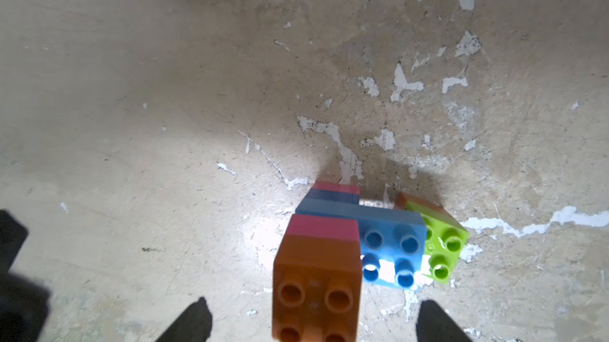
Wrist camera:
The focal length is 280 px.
### The lego at [316, 265] — how far ahead of the fingertips along the approach axis?
About 0.3 inches.

### To aim straight at the lego at [316, 265], how far up or down in the gripper frame should the gripper travel?
0.5 inches up.

